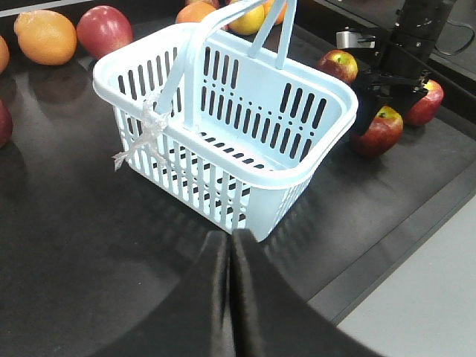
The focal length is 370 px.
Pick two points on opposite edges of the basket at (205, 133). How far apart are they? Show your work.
True span ≈ 24.9 cm
Opposite edges: (141, 174), (310, 68)
Span in the image = √((310 - 141)² + (174 - 68)²) = 199 px
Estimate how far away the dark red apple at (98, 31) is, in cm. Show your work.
True span ≈ 9.0 cm
Opposite edges: (80, 41), (125, 18)
Span in the image = √((125 - 80)² + (41 - 18)²) = 51 px
Distance = focal length × true span / span in the image = 370 × 9.0 / 51 = 65.3 cm
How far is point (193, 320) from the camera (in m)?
0.069
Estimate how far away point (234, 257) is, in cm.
9.7
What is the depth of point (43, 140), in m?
0.540
